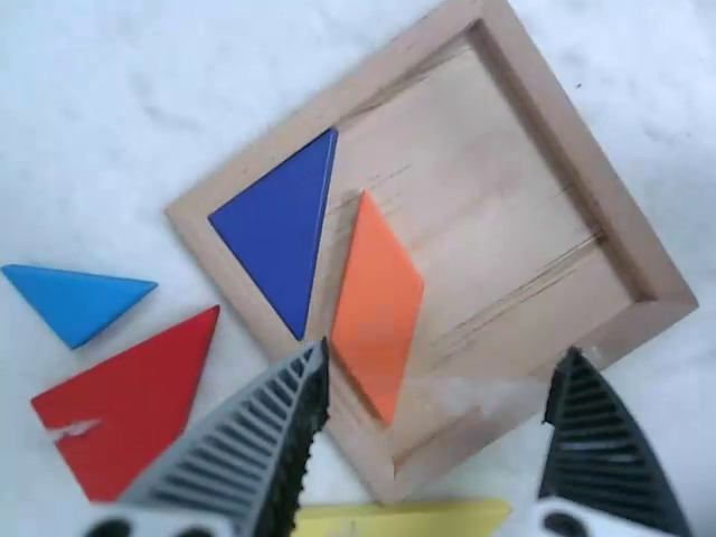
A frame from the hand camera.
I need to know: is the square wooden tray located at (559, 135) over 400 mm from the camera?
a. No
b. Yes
a
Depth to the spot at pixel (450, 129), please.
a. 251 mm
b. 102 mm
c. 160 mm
c
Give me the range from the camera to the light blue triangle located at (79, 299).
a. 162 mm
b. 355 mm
a
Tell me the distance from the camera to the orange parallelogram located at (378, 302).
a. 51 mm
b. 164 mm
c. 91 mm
b
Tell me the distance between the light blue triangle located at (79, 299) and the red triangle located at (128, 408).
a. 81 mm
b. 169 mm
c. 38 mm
c
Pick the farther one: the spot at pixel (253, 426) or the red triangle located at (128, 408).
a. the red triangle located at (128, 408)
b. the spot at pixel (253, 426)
a
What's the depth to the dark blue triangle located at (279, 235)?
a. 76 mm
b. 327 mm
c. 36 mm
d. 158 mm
d
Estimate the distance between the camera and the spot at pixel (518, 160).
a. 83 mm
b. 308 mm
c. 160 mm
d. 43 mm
c
